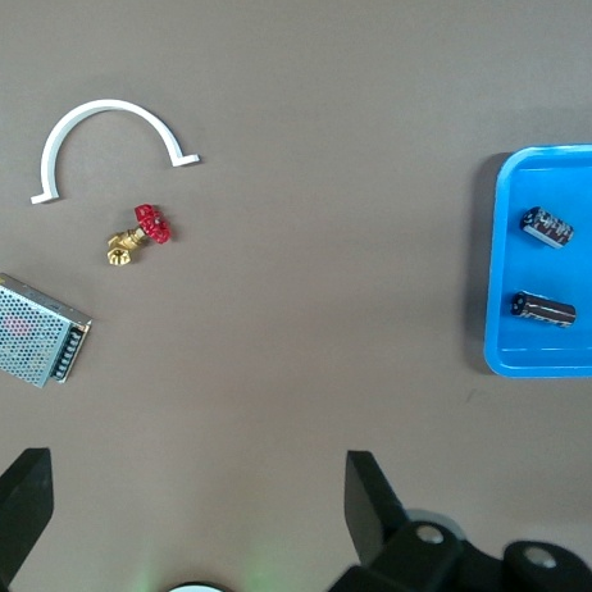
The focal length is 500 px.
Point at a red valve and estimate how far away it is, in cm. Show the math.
Location: (153, 223)
Opposite edges: (140, 205), (166, 240)
Size in the image = √((166 - 140)² + (240 - 205)²) = 44 px
Physical size ≈ 4.9 cm
Depth = focal length · physical size / size in the image = 500 · 4.9 / 44 = 55.7 cm
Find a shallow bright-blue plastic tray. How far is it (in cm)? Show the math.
Location: (582, 185)
Opposite edges: (559, 146), (559, 376)
Size in the image = 376 - 146 = 230 px
Physical size ≈ 26.3 cm
Depth = focal length · physical size / size in the image = 500 · 26.3 / 230 = 57.2 cm
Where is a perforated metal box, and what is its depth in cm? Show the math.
Location: (24, 332)
Opposite edges: (5, 371), (43, 294)
Size in the image = √((43 - 5)² + (371 - 294)²) = 86 px
Physical size ≈ 10.8 cm
Depth = focal length · physical size / size in the image = 500 · 10.8 / 86 = 62.8 cm
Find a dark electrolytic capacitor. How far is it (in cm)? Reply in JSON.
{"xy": [526, 304], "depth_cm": 56.7}
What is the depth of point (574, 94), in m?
0.544
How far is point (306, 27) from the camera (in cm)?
54.3
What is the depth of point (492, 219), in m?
0.577
